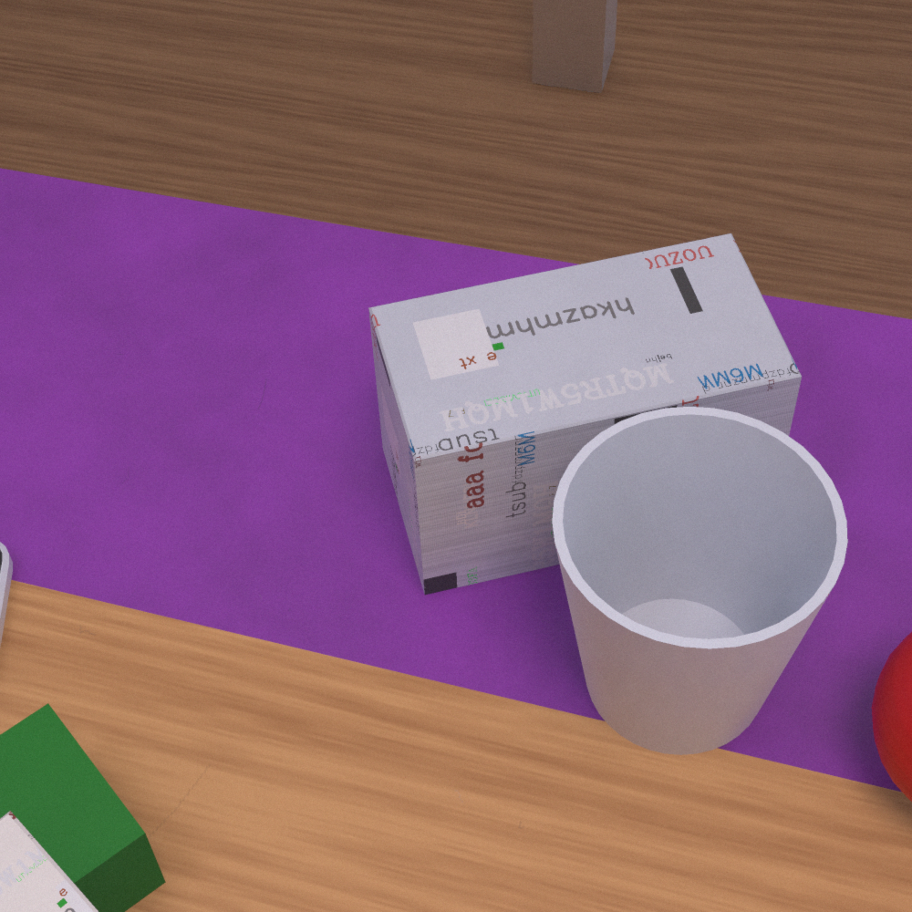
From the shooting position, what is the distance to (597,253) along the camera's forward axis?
171.0 centimetres

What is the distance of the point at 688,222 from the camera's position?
1.73 meters

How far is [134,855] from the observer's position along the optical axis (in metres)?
0.48

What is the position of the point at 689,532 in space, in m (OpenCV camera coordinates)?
(0.075, 0.024, 0.537)

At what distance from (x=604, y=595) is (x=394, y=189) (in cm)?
128.0

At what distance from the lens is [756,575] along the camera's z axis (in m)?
0.53

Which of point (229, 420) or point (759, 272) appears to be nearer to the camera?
point (229, 420)

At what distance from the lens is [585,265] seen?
0.55 metres

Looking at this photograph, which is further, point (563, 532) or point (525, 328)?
point (525, 328)

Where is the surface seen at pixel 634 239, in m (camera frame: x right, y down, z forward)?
(0.183, -0.222, 1.721)

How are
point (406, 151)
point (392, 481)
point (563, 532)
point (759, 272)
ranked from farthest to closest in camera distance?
point (406, 151)
point (759, 272)
point (392, 481)
point (563, 532)

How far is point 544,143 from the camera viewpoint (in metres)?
1.81

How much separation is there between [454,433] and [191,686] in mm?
125

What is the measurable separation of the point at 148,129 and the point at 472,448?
4.650ft

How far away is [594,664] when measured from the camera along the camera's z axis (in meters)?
0.50

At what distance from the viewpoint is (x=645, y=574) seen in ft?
1.80

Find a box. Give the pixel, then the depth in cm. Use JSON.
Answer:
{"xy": [555, 386], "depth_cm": 52.3}

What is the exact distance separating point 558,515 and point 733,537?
3.07 inches
